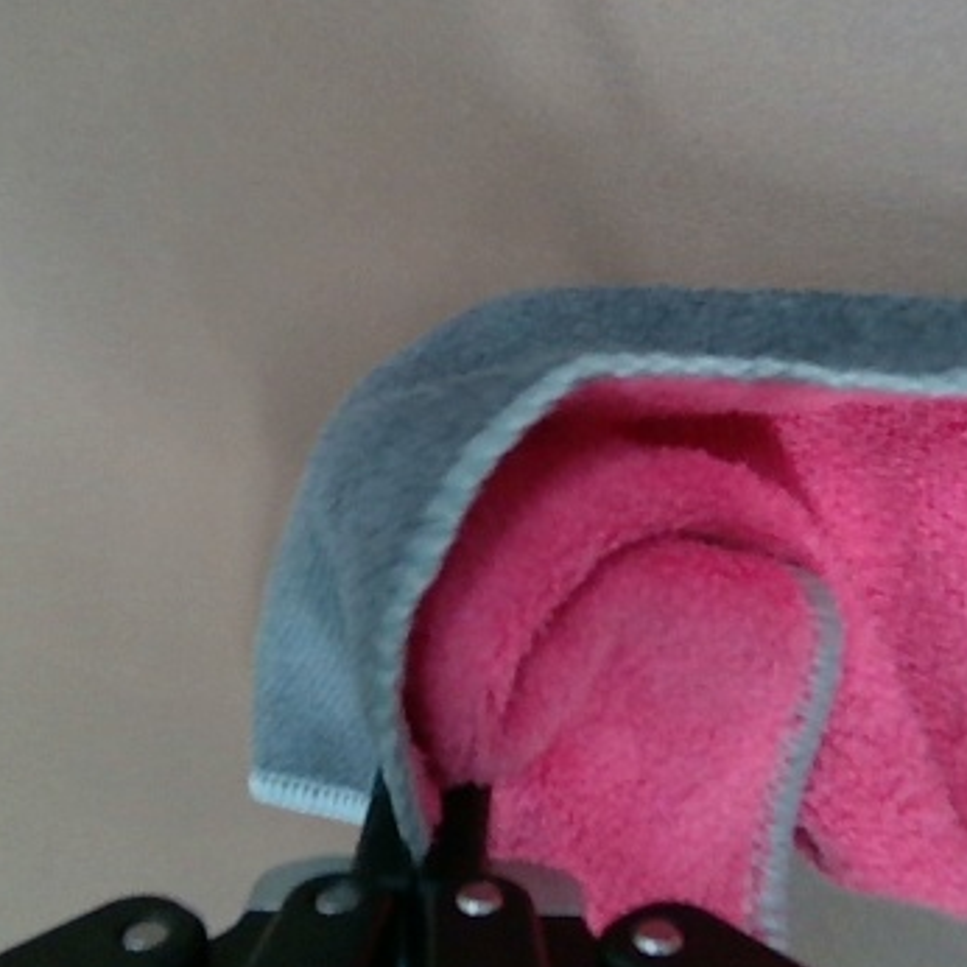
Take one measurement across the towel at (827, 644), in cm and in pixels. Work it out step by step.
True size: about 9.3 cm
Edge pixels: (817, 867), (844, 297)
Size in pixels = sqrt((844 - 817)^2 + (867 - 297)^2) = 571 px
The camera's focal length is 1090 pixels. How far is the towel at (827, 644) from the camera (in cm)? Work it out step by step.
Distance from the camera = focal length * true size / size in pixels = 1090 * 9.3 / 571 = 17.8 cm
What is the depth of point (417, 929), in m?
0.126
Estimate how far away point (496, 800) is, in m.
0.160
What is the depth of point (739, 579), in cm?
16.5
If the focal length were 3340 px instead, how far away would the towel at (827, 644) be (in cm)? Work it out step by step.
Distance from the camera = focal length * true size / size in pixels = 3340 * 9.3 / 571 = 54.4 cm
